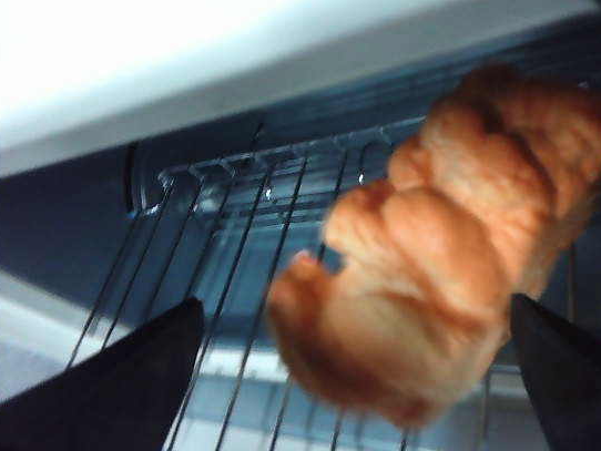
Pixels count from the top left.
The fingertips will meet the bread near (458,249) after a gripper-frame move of 2.2 centimeters right, 1.9 centimeters up and 0.4 centimeters back.
